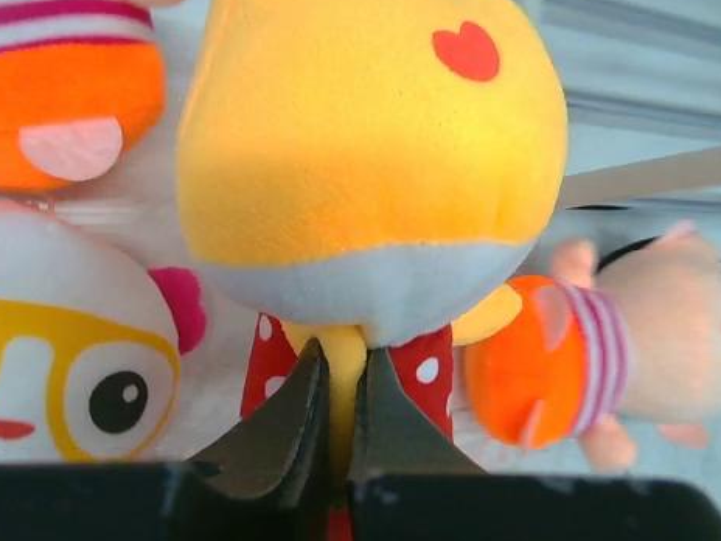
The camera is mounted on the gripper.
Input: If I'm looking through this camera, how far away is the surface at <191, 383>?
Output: 0.287 m
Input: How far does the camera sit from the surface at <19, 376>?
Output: 0.180 m
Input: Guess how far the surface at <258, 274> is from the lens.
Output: 0.115 m
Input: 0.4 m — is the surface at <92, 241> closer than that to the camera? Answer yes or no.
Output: yes
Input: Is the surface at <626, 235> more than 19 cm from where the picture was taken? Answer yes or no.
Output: yes
